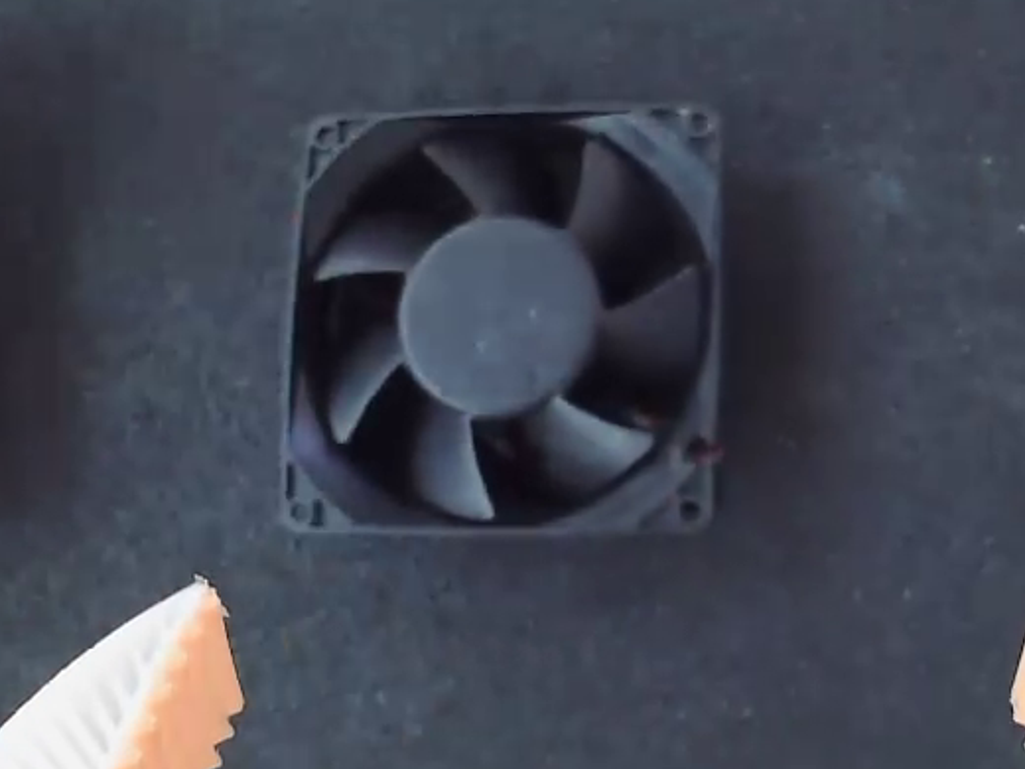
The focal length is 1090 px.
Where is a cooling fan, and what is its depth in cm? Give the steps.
Pixel: (505, 340)
Edge pixels: (292, 319), (718, 319)
Apparent size = 718 - 292 = 426 px
Physical size ≈ 9.3 cm
Depth = focal length * physical size / apparent size = 1090 * 9.3 / 426 = 23.8 cm
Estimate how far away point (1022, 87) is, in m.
0.258
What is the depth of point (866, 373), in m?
0.257
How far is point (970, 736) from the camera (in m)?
0.255
